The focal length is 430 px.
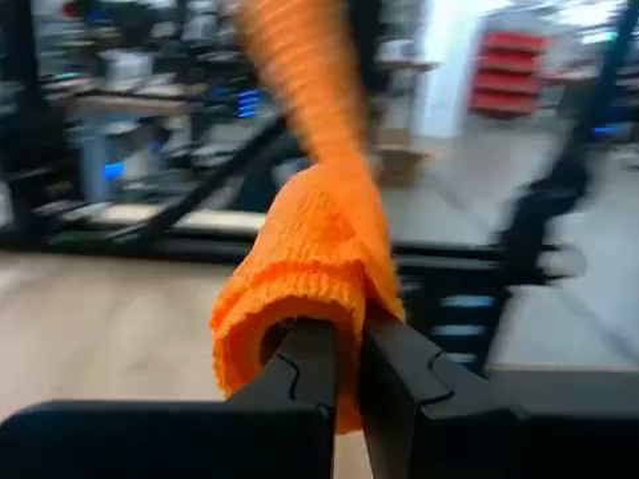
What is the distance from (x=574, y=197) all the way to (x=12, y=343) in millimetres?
586

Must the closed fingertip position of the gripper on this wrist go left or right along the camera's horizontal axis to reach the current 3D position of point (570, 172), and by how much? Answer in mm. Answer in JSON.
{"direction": "right", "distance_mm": 276}

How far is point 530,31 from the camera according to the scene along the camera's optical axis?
4.812m

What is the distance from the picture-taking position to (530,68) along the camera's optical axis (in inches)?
195.19

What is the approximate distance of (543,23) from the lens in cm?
479.2

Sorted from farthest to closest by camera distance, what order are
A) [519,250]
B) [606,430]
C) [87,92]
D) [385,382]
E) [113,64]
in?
[113,64], [87,92], [519,250], [385,382], [606,430]

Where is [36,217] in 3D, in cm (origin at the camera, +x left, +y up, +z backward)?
(32.1, 2.5, -47.2)

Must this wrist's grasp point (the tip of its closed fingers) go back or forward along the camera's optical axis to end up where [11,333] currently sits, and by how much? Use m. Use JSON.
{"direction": "forward", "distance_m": 0.242}

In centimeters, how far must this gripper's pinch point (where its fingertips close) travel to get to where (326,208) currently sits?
3.0

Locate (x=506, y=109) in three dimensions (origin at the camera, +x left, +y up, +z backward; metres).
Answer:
(-2.163, 1.506, -5.101)

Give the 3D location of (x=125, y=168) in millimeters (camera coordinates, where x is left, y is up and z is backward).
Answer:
(983, 361, -2138)

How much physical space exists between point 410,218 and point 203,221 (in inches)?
109.02

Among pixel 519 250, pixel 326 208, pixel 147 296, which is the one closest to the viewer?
pixel 326 208

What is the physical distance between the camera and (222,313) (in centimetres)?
9.4

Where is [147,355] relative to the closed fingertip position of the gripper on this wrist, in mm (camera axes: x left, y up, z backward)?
(147, -76, -238)

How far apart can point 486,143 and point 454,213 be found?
89.92 inches

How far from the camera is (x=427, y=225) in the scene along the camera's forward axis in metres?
3.129

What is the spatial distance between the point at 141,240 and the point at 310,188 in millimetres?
422

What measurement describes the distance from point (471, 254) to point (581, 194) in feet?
0.461

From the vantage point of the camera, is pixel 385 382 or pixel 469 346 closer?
pixel 385 382

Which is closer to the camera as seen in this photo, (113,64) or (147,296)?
(147,296)

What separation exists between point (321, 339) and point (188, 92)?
7.356 ft

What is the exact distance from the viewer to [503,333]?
22.20 inches

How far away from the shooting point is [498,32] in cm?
478.0

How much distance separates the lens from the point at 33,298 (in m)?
0.400

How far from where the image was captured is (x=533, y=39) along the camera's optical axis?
484.7 centimetres
